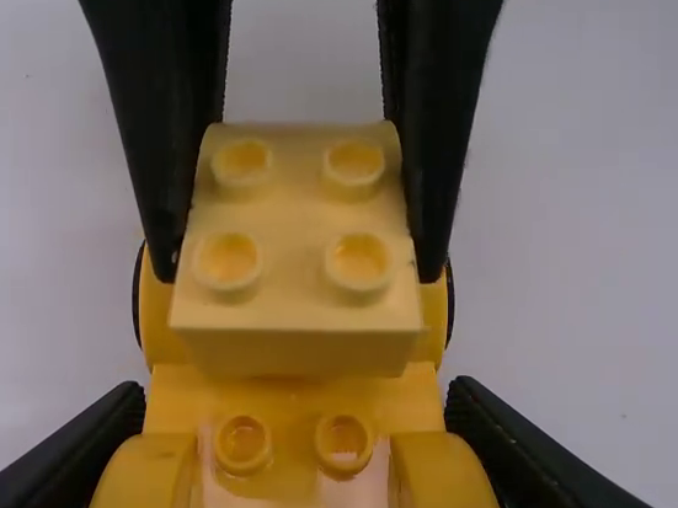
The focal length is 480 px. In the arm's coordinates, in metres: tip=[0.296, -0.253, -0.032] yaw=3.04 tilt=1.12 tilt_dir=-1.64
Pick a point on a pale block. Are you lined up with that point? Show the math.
Pale block: pixel (291, 252)
Spot straight below the gripper: (297, 406)
Offset right in the image ≈ 0.002 m
Offset up in the image ≈ 0.010 m
Image right, in the arm's axes = (cos(yaw), sin(yaw)) = (cos(3.04), sin(3.04)) = (-0.995, 0.101)
Image up, in the arm's axes = (-sin(yaw), cos(yaw)) = (-0.101, -0.995)
Move = offset right * image right + offset up * image up = 0.002 * (-0.995, 0.101) + 0.010 * (-0.101, -0.995) = (-0.003, -0.010) m
Target = tip + move = (0.296, -0.253) + (-0.003, -0.010) = (0.293, -0.263) m
Length of the move = sqrt((-0.003)^2 + (-0.010)^2) = 0.010 m
Lined up (within 0.02 m)? 0.010 < 0.02, so yes
